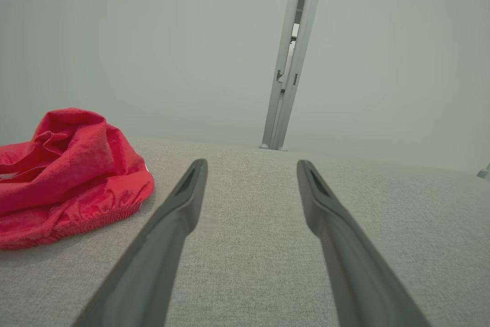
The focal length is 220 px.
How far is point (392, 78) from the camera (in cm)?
73.9
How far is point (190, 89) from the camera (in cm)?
73.8
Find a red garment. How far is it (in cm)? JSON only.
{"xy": [44, 180], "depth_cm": 20.0}
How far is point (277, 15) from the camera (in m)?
0.651
